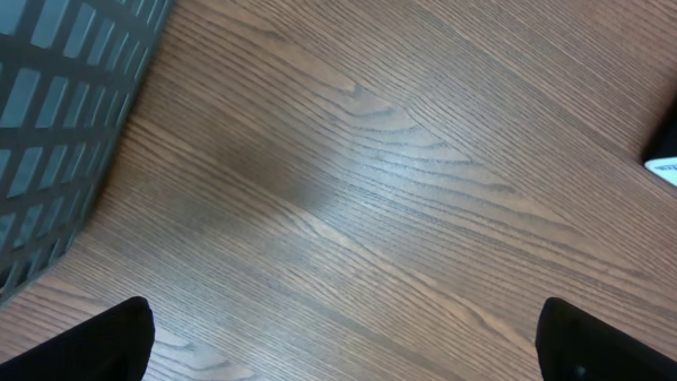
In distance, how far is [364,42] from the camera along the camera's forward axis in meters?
0.324

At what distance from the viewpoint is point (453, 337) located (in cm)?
37.1

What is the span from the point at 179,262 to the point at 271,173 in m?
0.116

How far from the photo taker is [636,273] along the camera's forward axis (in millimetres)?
388

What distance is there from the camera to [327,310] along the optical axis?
0.352 meters

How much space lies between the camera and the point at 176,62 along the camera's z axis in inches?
12.12

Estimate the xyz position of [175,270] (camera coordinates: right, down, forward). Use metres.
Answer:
(-0.147, 0.072, 0.330)

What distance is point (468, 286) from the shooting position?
36.6cm

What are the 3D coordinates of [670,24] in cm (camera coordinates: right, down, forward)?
(32.4, -16.2, 35.4)

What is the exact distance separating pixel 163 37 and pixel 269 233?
190 mm

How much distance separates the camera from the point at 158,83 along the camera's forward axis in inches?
12.13

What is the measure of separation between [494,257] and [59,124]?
0.364 metres

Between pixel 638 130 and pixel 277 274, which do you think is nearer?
pixel 277 274

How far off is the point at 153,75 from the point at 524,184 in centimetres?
35.6

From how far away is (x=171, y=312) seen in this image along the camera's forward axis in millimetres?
334

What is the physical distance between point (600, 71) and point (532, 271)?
207 millimetres

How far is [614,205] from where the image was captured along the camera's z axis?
37.4 cm

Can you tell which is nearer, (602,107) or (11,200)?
(11,200)

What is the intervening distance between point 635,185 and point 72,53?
482 millimetres

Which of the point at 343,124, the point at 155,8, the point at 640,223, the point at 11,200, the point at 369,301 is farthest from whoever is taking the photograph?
the point at 640,223

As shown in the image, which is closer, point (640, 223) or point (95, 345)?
point (95, 345)

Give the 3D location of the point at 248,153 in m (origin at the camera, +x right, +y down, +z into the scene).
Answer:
(-0.080, -0.033, 0.324)

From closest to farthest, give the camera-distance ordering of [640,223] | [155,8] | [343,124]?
1. [155,8]
2. [343,124]
3. [640,223]
